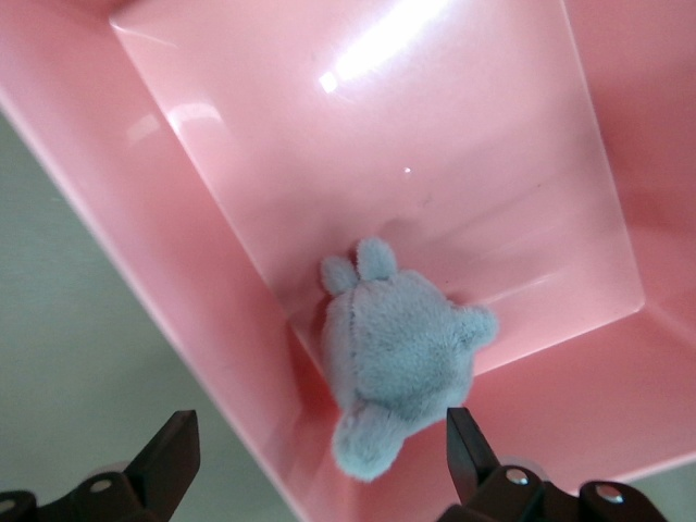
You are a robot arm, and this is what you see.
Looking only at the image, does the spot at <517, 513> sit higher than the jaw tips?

No

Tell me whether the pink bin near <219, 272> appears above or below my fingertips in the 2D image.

Above

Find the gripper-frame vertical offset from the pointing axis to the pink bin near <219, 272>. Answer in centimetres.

Up 4.6 cm

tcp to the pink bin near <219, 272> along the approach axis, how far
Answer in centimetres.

7.4 cm

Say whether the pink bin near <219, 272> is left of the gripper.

Yes

